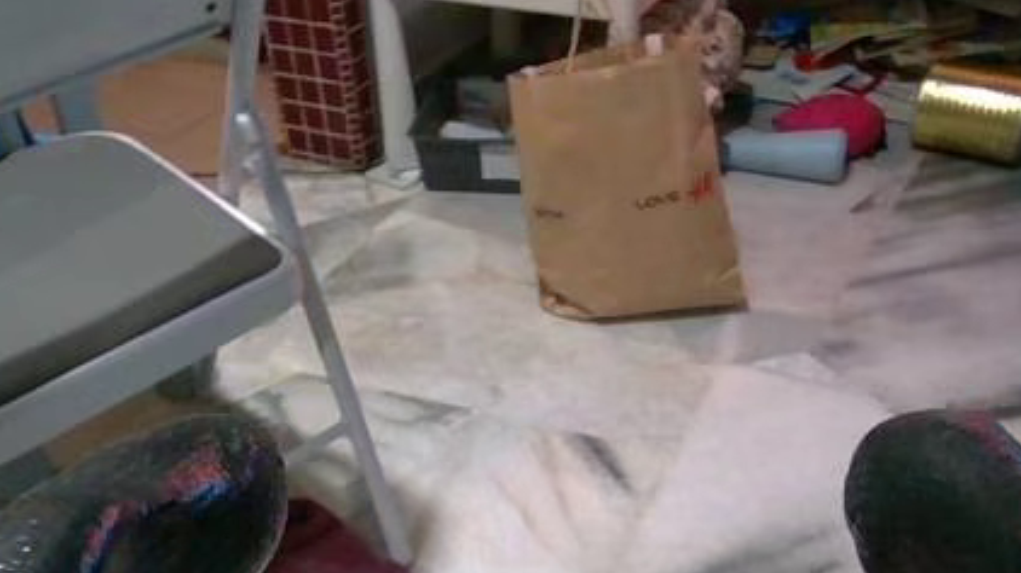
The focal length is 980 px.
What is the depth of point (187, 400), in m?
1.25
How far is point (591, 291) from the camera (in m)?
1.27
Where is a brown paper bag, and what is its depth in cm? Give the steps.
Location: (593, 216)
Edge pixels: (523, 202), (716, 166)
Size in pixels = sqrt((716 - 523)^2 + (202 - 166)^2) = 196 px
Real size ≈ 24.4 cm
Depth = focal length * real size / size in pixels = 980 * 24.4 / 196 = 122.0 cm
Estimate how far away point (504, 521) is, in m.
1.06
